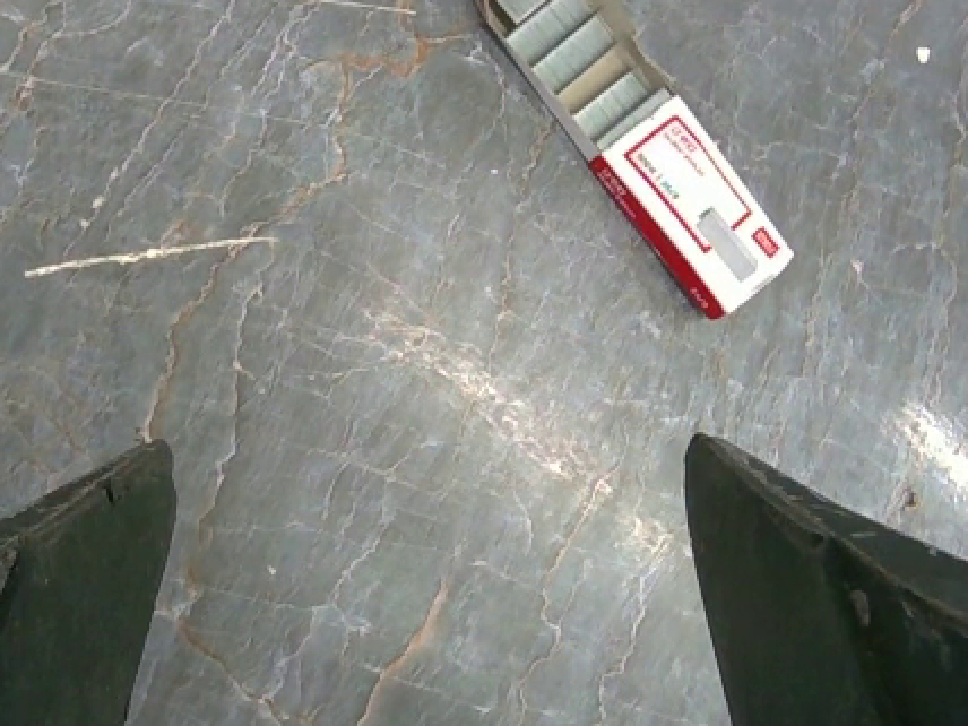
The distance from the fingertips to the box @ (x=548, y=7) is 20 centimeters.
